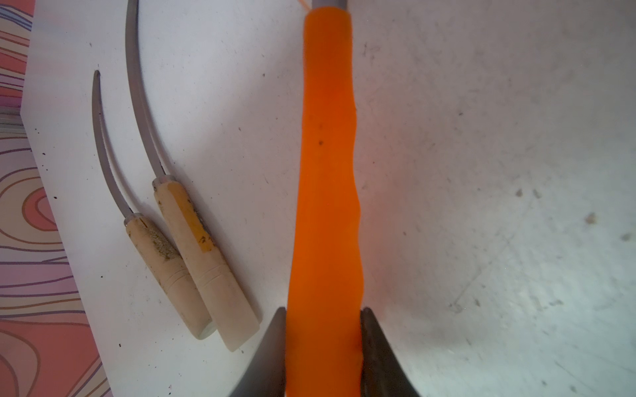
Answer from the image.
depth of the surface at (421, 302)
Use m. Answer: 0.104 meters.
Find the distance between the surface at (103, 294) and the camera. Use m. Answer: 0.318 meters.
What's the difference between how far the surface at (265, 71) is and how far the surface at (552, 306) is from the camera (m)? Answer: 0.048 meters.
